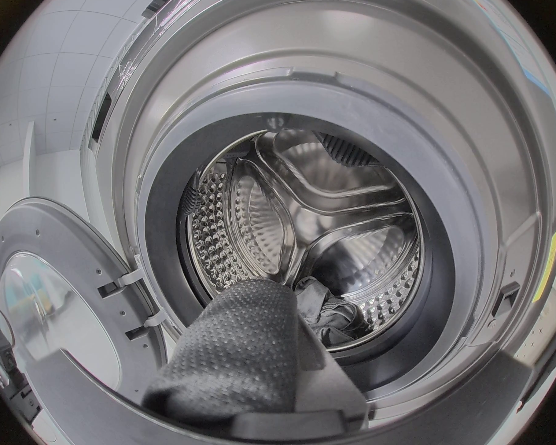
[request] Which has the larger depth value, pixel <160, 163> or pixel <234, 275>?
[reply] pixel <234, 275>
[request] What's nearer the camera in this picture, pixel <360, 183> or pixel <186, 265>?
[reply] pixel <186, 265>
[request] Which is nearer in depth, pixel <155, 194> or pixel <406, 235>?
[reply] pixel <155, 194>
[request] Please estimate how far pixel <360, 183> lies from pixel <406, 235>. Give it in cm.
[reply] 16.7cm
